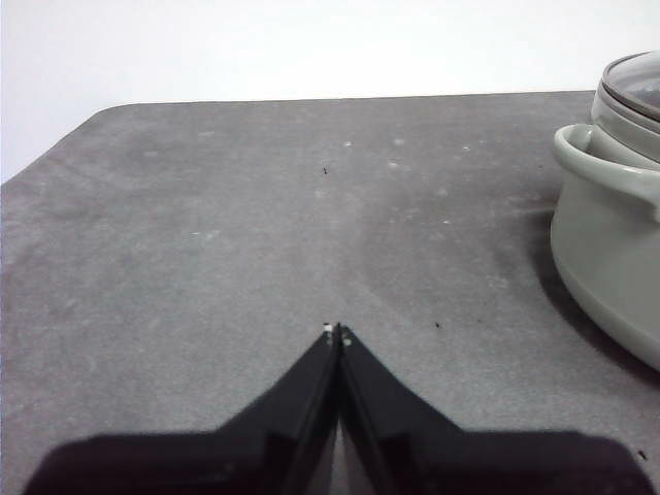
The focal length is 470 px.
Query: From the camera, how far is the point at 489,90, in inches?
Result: roughly 29.9in
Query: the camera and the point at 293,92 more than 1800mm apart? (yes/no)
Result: no
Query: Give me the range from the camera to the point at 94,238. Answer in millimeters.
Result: roughly 414mm
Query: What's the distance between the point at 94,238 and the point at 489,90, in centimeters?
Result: roughly 62.5cm
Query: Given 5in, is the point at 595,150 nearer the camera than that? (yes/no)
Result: no
